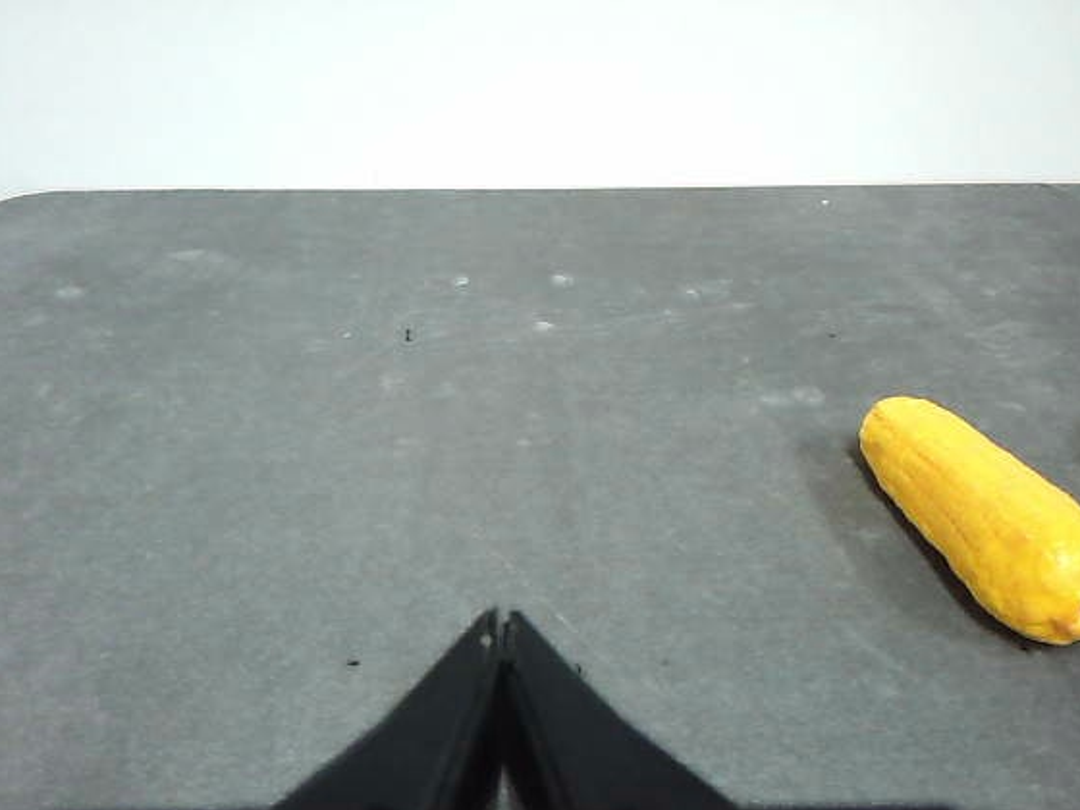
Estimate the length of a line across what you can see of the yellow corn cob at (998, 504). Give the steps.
Real size ≈ 4.4 cm
Opposite edges: (949, 564), (1029, 468)
Size in the image = √((1029 − 949)² + (564 − 468)²) = 125 px
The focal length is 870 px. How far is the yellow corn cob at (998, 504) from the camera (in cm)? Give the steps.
Distance = focal length × real size / size in the image = 870 × 4.4 / 125 = 30.6 cm
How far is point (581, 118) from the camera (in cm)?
67.5
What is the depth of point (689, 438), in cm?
39.3
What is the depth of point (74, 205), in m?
0.67
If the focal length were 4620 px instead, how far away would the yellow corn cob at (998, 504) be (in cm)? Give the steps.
Distance = focal length × real size / size in the image = 4620 × 4.4 / 125 = 162.6 cm
